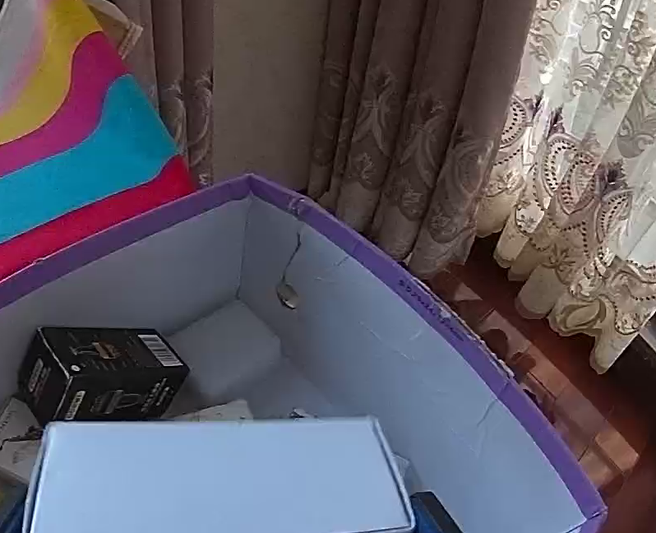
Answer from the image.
farther from lens, the purple storage box @ x=482, y=355 or the spot at x=633, y=500 - The spot at x=633, y=500
pale blue-white carton in view - Y
pixel of the black box - x=104, y=372
d(the spot at x=188, y=442, the spot at x=276, y=525) - 26 mm
